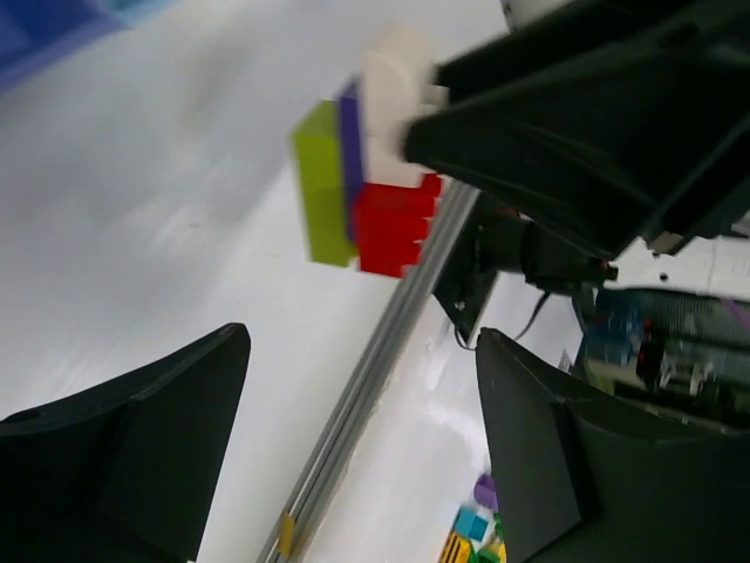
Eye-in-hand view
Operator: Give the true size of the yellow-green lego at 316,141 along its longest axis. Use cm. Digits only.
Robot: 6.6
Operator: Estimate how far from the lens the yellow-green lego at 316,141 is. Use cm. Digits only.
Robot: 16.7
